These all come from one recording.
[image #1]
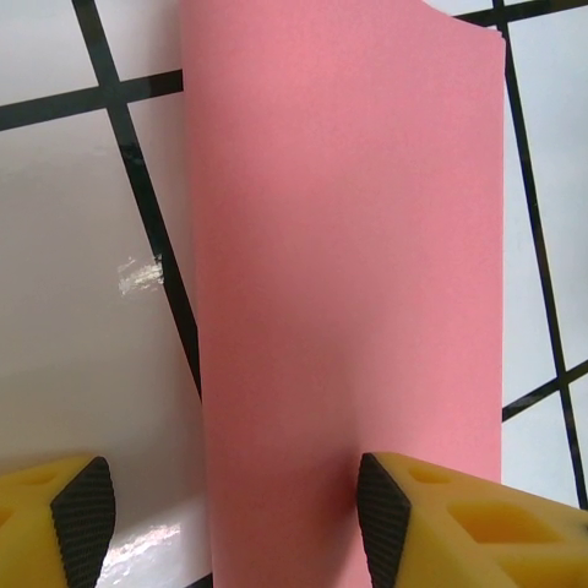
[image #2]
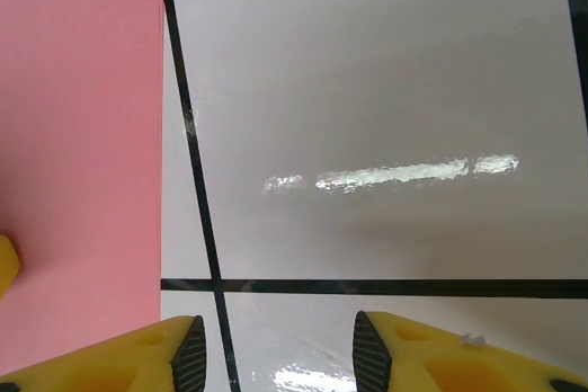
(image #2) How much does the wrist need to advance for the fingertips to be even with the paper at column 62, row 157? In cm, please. 8.2
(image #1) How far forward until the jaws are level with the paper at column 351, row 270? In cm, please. 2.7
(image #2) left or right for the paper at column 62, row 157 left
